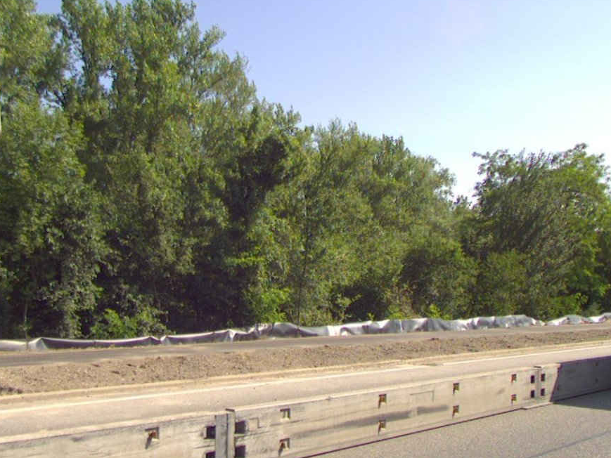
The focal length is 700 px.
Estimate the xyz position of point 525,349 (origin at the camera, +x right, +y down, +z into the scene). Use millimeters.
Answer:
(5940, 3208, 19952)

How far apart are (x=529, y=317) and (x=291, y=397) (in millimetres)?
25450

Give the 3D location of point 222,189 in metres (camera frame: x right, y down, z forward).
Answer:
(-2.68, -1.22, 22.23)

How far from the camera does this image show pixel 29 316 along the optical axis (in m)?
18.7

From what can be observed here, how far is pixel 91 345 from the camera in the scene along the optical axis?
15154 mm

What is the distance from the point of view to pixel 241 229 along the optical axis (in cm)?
2011

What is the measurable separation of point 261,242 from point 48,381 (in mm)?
11138

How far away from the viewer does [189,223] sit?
21.6 metres

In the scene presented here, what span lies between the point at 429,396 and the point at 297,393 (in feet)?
9.34

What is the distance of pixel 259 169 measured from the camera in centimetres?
2002

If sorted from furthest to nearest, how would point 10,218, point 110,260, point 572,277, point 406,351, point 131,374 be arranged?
point 572,277 > point 110,260 > point 406,351 > point 10,218 > point 131,374

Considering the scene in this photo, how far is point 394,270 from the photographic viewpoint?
92.7 ft

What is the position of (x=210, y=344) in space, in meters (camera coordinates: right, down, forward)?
(-2.23, 2.61, 16.07)

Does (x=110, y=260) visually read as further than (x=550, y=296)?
No

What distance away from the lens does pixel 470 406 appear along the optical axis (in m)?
8.55

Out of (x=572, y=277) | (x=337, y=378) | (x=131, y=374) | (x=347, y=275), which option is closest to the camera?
(x=131, y=374)

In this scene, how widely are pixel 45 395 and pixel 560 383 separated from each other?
24.1 feet

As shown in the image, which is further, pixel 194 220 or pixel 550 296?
pixel 550 296

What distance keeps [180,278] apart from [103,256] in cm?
409

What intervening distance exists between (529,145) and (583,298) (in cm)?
1358

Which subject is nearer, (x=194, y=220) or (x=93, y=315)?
(x=93, y=315)

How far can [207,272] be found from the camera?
65.9ft

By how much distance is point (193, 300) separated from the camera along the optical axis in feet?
68.3
